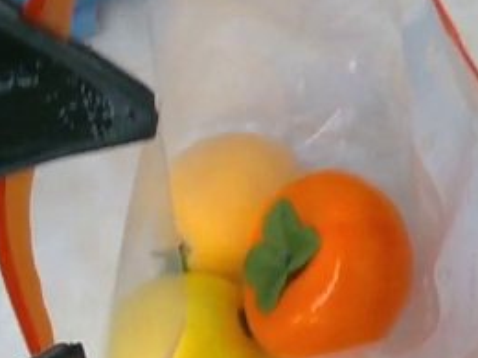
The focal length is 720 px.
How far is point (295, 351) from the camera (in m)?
0.296
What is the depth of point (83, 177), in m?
0.465
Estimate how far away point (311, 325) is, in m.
0.291
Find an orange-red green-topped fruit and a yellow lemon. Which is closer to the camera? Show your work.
Orange-red green-topped fruit: at (328, 263), depth ~ 29.1 cm
Yellow lemon: at (225, 180), depth ~ 35.9 cm
Depths: 29.1 < 35.9
Answer: orange-red green-topped fruit
